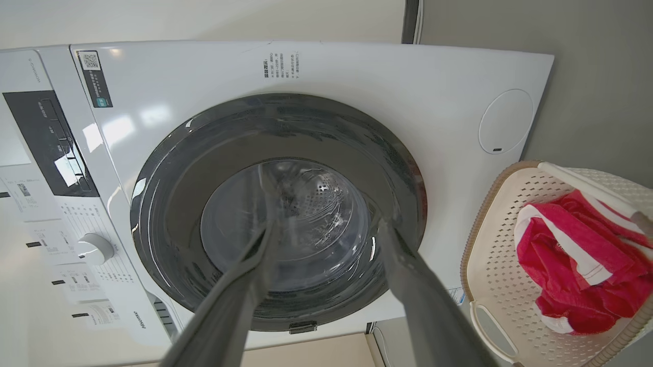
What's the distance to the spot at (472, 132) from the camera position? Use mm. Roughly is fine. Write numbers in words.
three hundred eighty-five millimetres

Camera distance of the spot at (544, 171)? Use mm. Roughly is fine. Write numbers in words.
three hundred five millimetres

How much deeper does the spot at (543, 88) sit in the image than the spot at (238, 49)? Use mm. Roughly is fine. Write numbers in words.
sixty-five millimetres

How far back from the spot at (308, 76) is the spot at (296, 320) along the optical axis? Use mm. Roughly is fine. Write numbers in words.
one hundred eighty-seven millimetres

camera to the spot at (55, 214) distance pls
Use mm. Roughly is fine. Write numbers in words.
three hundred eighty-two millimetres

